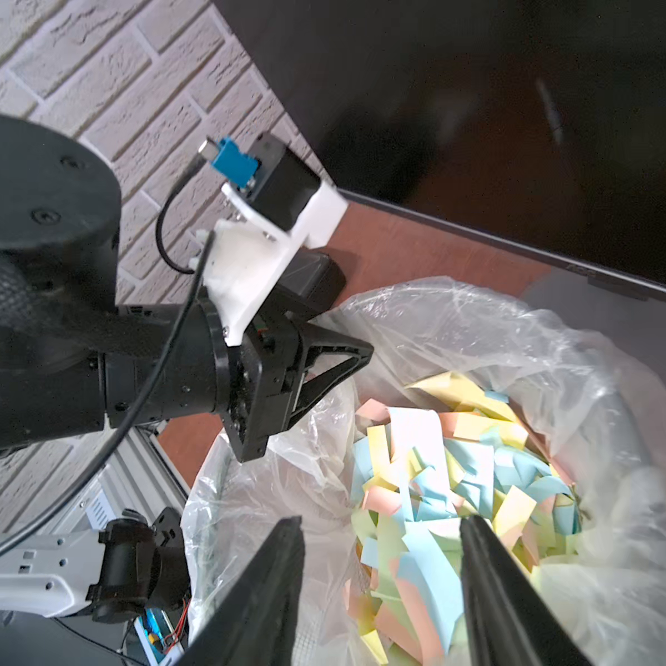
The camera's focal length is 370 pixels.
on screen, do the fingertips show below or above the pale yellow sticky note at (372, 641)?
above

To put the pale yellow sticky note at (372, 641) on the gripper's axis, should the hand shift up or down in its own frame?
down

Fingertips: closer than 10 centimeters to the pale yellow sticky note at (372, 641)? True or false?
false

